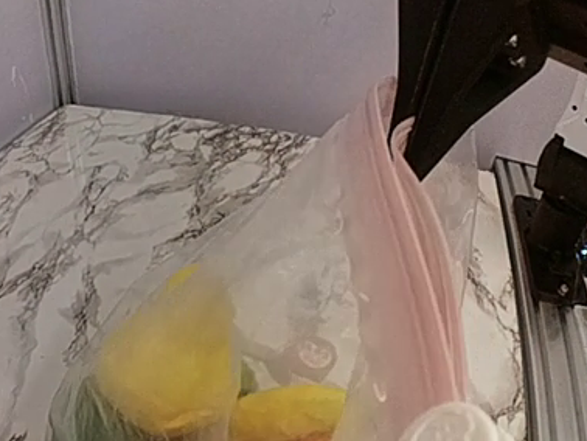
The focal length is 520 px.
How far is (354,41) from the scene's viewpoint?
0.71 metres

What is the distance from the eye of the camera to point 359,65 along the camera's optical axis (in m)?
0.73

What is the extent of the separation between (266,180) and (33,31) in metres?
0.47

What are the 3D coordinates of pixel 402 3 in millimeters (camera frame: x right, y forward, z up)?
(38, 168, 74)

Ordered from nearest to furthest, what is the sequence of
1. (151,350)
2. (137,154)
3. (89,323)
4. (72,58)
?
(151,350) → (89,323) → (137,154) → (72,58)

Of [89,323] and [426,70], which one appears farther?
[89,323]

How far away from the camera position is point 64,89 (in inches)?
33.05

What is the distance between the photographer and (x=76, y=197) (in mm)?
599

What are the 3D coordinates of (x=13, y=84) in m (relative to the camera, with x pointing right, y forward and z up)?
(-0.433, 0.722, 0.220)

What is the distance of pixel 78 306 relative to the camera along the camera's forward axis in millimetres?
453

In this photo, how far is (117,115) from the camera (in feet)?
2.62

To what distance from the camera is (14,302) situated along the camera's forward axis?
0.45m

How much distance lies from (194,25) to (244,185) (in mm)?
287

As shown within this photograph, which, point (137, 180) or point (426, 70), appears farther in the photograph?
point (137, 180)

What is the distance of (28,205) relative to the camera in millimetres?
580

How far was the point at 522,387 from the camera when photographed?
415 mm

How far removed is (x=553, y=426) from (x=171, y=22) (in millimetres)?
726

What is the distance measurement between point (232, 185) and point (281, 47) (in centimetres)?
24.0

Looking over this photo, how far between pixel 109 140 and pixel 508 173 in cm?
58.7

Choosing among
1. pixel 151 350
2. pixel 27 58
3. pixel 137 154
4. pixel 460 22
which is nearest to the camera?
pixel 460 22

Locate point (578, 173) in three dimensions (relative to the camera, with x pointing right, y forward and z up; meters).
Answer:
(0.302, 0.501, 0.054)

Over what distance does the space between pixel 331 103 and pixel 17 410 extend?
1.956 ft

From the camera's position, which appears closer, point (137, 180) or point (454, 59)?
point (454, 59)
